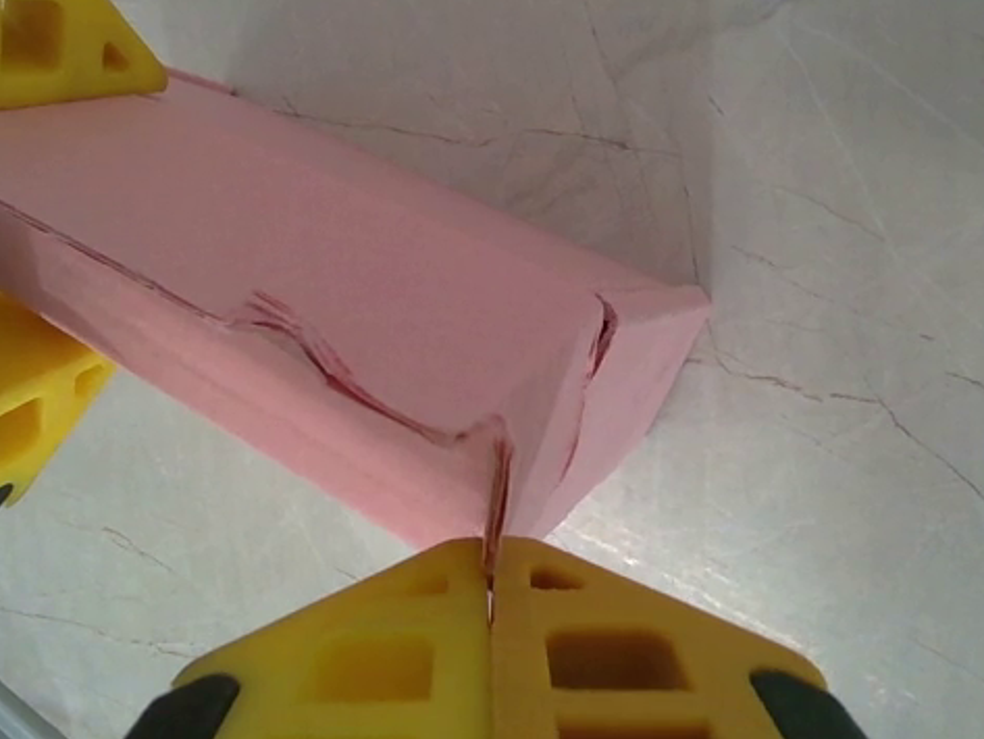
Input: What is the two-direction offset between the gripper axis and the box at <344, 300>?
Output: Left by 0.8 in / up by 0.7 in.
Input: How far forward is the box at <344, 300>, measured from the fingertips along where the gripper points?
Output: Approx. 1.4 in.
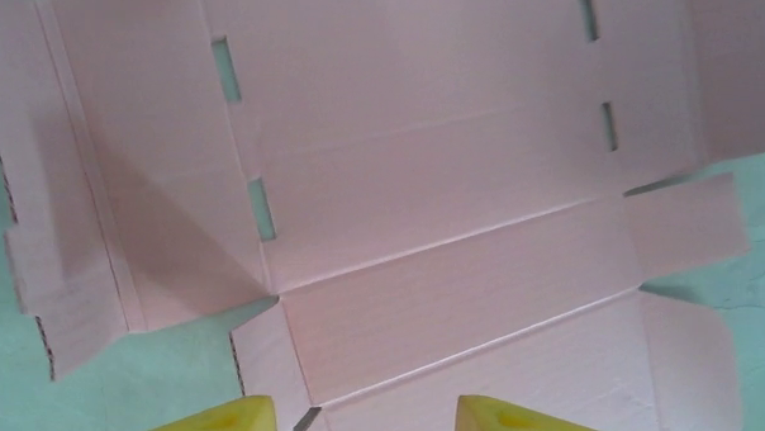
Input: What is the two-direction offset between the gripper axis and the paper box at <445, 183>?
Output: Right by 1.2 in / up by 0.4 in.
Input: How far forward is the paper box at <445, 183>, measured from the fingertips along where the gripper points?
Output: Approx. 4.1 in.
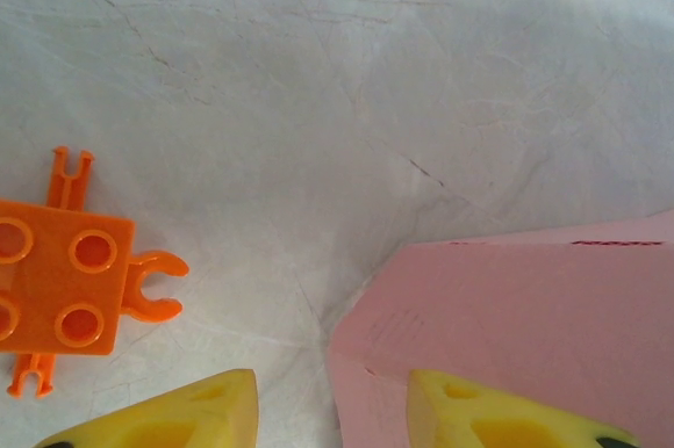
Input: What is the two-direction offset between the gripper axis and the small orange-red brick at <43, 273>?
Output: Left by 2.4 in / up by 0.8 in.
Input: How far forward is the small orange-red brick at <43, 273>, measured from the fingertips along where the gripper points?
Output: Approx. 0.5 in.
